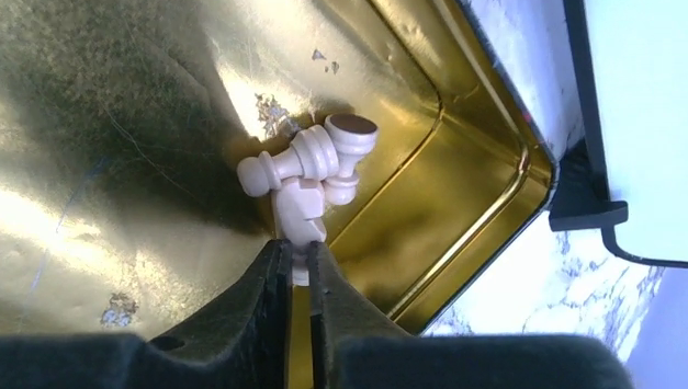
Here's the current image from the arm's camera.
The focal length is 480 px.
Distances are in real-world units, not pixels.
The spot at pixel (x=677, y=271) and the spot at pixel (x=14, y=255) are 18.1 inches apart.
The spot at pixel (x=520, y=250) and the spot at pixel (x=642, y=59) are 5.0 inches apart.
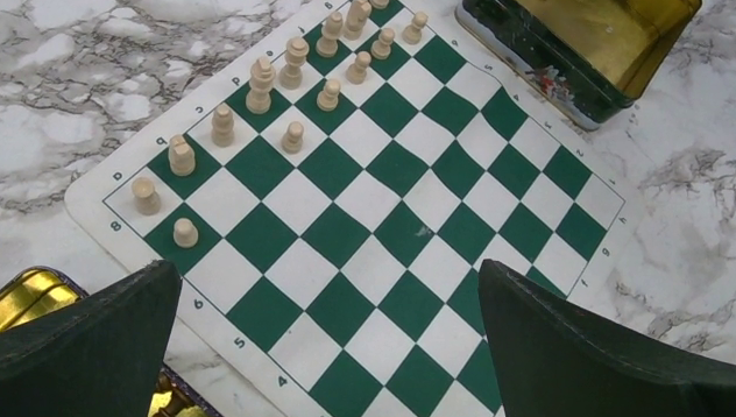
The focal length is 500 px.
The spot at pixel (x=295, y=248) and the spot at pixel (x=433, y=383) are 5.2 inches apart.
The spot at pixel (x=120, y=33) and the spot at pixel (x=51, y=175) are 4.7 inches apart.
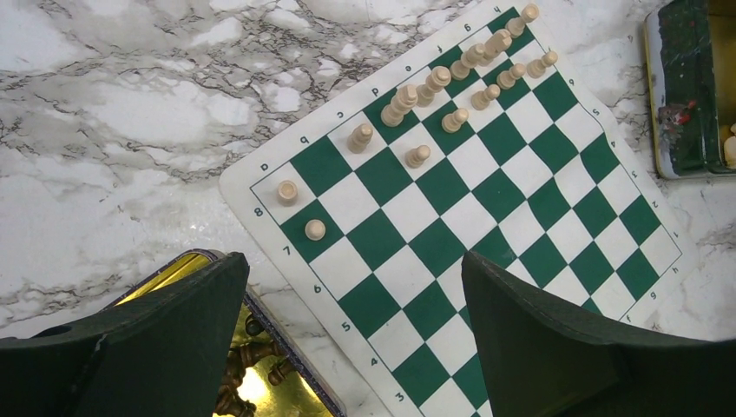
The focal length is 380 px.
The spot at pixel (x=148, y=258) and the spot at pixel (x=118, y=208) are 1.7 inches apart.
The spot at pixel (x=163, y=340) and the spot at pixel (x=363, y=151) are 9.4 inches apart.
